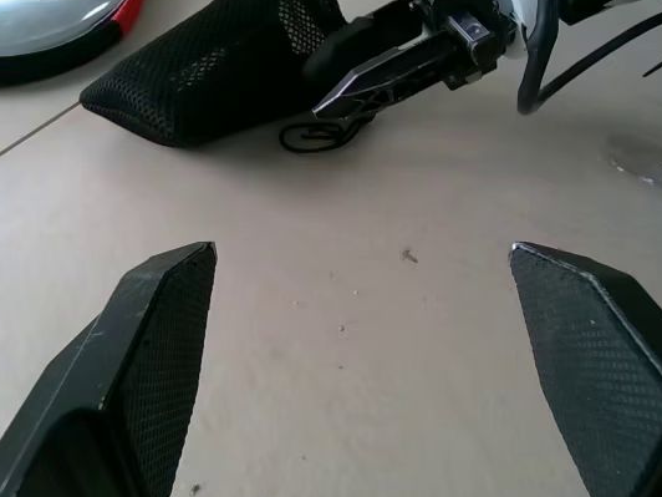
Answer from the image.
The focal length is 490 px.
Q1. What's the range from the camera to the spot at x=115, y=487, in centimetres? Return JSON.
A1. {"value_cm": 6.4}

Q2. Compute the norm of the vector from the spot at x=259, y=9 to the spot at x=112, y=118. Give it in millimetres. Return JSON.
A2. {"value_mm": 95}

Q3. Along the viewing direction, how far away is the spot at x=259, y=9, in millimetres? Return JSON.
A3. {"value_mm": 253}

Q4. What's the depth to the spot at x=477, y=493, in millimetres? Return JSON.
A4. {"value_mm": 164}

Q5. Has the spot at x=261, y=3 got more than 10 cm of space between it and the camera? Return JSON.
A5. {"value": true}

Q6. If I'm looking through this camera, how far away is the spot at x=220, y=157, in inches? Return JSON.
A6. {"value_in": 10.2}

